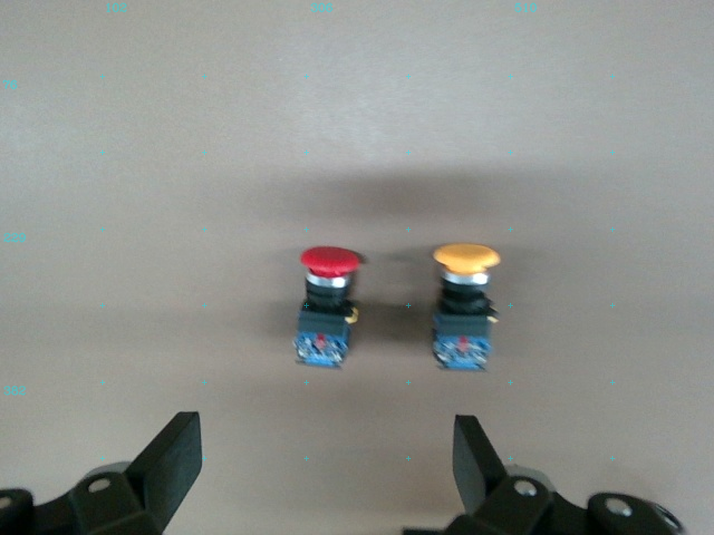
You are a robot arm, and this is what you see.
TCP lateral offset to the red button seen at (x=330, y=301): Left 0.7 cm.
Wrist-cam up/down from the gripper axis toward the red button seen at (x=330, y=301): Up.
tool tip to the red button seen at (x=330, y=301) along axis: 12.7 cm.
